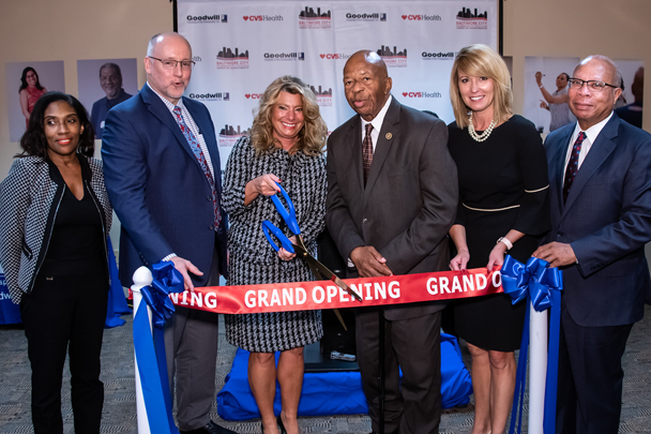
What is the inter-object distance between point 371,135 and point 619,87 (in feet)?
3.50

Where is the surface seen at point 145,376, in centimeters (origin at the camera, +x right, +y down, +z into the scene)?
(-64, 57, 191)

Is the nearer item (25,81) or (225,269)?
(225,269)

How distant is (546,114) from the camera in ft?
19.6

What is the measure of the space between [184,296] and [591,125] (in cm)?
183

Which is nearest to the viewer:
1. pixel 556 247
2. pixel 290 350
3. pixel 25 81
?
pixel 556 247

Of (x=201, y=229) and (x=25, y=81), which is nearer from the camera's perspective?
(x=201, y=229)

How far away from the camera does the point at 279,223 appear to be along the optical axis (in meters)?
2.46

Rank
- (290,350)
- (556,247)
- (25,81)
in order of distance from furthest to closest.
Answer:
(25,81), (290,350), (556,247)

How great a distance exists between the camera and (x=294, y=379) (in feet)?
8.53

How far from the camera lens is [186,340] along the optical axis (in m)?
2.76

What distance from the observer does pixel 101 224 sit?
8.04 feet

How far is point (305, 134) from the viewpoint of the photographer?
2512 mm

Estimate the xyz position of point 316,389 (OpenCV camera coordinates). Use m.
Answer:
(-0.05, 1.04, 3.23)

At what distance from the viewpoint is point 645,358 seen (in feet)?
13.3

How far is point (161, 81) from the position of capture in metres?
2.46

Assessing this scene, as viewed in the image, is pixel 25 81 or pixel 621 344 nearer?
pixel 621 344

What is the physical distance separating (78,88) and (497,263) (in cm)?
528

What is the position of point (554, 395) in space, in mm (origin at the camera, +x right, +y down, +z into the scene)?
(857, 670, 2016)

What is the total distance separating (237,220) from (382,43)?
12.8ft

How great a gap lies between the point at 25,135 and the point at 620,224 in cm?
255

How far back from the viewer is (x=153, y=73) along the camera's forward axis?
247cm

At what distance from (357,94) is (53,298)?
62.2 inches
